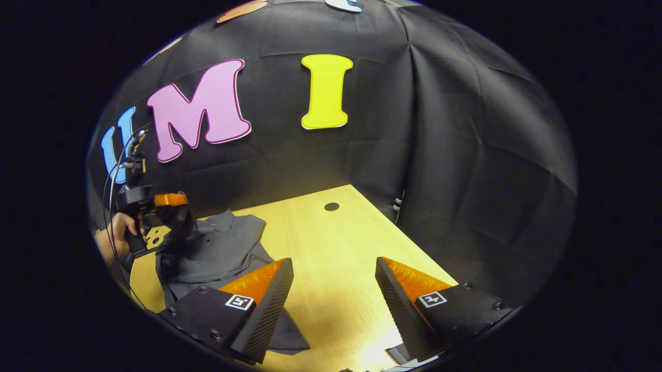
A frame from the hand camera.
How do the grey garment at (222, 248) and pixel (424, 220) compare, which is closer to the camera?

The grey garment at (222, 248)

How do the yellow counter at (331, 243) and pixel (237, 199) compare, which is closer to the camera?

The yellow counter at (331, 243)

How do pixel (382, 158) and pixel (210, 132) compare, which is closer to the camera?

Pixel (210, 132)

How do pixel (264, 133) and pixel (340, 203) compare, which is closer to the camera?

Pixel (264, 133)

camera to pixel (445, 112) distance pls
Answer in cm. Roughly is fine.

Around 43 cm

